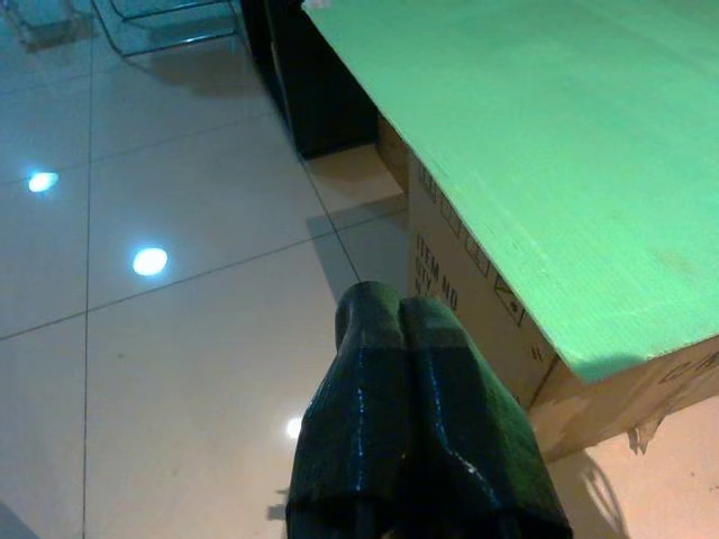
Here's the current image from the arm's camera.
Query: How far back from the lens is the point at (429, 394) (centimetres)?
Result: 6.4 cm
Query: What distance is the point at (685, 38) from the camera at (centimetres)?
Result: 38.8 cm
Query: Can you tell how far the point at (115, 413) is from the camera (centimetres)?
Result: 79.2 cm
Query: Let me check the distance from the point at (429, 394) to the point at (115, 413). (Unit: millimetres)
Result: 883 mm
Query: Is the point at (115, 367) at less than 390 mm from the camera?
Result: no
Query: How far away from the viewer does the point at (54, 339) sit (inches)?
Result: 34.8 in
